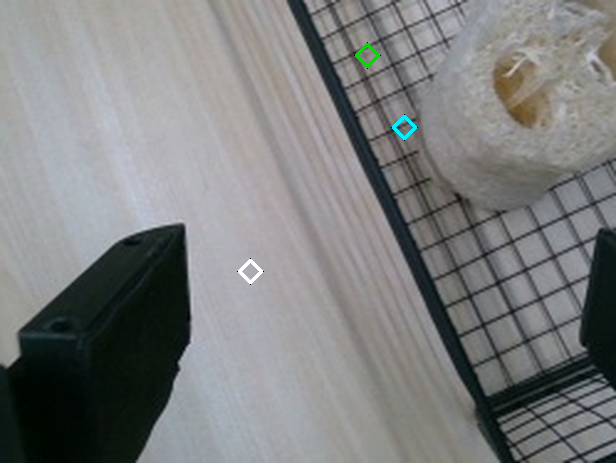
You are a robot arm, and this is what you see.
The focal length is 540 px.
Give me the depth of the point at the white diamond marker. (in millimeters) 235 millimeters
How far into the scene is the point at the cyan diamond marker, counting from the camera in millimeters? 233 millimeters
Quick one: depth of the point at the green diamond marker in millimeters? 239 millimeters
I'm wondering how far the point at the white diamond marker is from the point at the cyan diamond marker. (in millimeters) 91 millimeters
